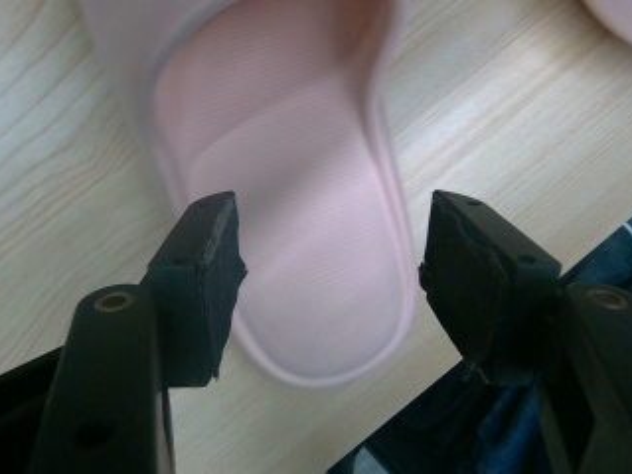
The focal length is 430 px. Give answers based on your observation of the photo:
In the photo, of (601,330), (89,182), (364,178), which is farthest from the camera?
(364,178)

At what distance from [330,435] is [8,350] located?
0.15 metres

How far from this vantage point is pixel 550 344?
7.9cm

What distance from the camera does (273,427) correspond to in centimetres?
20.6

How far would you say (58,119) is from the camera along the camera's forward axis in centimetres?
16.6

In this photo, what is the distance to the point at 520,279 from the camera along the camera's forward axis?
78mm

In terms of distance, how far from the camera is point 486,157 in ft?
0.67

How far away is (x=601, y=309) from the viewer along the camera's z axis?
72 millimetres

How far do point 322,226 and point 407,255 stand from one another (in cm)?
4.4

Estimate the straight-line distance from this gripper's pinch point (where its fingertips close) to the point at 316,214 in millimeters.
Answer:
85

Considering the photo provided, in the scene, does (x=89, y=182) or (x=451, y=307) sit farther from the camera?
(x=89, y=182)

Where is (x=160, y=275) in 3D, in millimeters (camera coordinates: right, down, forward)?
(-29, 7, 78)

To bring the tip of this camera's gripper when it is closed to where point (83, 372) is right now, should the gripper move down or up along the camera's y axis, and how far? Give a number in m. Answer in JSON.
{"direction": "down", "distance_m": 0.024}

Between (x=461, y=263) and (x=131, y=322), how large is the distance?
68 mm

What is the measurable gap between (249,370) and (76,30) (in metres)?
0.16

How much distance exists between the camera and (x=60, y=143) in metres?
0.17

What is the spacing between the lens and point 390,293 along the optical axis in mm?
206

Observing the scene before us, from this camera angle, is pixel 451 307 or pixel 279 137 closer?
pixel 451 307

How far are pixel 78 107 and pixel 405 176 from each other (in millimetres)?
141

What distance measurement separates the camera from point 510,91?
0.20 meters

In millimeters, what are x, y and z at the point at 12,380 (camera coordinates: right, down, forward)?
(-50, 24, 69)

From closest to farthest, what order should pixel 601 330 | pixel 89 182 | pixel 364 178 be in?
1. pixel 601 330
2. pixel 89 182
3. pixel 364 178

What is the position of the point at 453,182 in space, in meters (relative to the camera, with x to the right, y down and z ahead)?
(0.064, -0.025, 0.202)

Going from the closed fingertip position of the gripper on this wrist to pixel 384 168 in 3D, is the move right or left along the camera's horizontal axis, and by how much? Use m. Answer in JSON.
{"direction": "right", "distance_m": 0.029}

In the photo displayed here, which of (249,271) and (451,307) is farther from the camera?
(249,271)

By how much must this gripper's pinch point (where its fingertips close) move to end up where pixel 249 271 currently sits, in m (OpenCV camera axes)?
(-0.031, 0.020, 0.084)

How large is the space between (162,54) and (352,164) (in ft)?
0.30
